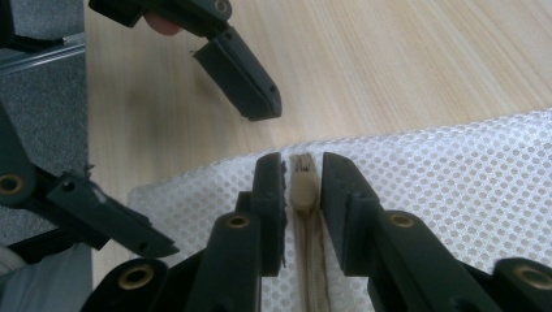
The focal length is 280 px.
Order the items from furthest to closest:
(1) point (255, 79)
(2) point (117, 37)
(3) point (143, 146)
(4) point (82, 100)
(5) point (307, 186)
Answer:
1. (4) point (82, 100)
2. (2) point (117, 37)
3. (3) point (143, 146)
4. (1) point (255, 79)
5. (5) point (307, 186)

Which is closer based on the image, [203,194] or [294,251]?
[294,251]

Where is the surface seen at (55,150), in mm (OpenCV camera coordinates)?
(-618, -15, 788)

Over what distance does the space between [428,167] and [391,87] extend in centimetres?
4.4

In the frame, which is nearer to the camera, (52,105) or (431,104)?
(431,104)

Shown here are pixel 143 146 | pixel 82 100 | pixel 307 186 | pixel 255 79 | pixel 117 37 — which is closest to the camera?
pixel 307 186

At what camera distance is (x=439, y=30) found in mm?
151

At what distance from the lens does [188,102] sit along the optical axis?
0.497 ft

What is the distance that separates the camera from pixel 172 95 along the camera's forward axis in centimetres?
15.3

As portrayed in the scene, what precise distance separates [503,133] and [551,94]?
0.032m

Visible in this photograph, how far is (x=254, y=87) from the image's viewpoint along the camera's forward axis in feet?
0.409

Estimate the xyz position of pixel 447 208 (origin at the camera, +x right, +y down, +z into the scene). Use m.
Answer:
(0.075, 0.023, 0.123)

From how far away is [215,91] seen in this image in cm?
15.3

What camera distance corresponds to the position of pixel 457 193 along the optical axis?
0.125 meters

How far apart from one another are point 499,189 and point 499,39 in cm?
8.0

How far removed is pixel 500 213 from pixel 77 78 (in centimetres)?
106.1

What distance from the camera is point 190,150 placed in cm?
14.3

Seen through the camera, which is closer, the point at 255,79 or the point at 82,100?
the point at 255,79

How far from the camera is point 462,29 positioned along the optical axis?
150 millimetres

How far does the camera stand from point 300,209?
10.2cm

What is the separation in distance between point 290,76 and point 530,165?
118 millimetres

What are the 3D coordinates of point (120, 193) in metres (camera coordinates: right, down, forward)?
(-0.076, 0.018, 0.137)
